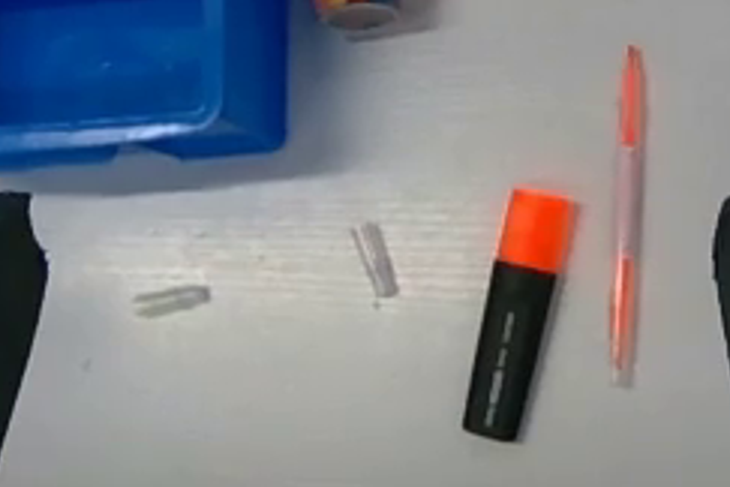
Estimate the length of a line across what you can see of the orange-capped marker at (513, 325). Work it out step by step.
True span ≈ 10.3 cm
Opposite edges: (486, 433), (546, 194)
Apparent span = √((546 - 486)² + (433 - 194)²) = 246 px
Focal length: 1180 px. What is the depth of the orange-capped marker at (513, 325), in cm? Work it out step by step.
Distance from the camera = focal length · true span / apparent span = 1180 · 10.3 / 246 = 49.4 cm
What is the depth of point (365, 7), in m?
0.521
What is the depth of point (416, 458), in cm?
50.7
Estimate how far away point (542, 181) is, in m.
0.519
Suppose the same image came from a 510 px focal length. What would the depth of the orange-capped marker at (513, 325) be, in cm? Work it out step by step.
Distance from the camera = focal length · true span / apparent span = 510 · 10.3 / 246 = 21.4 cm
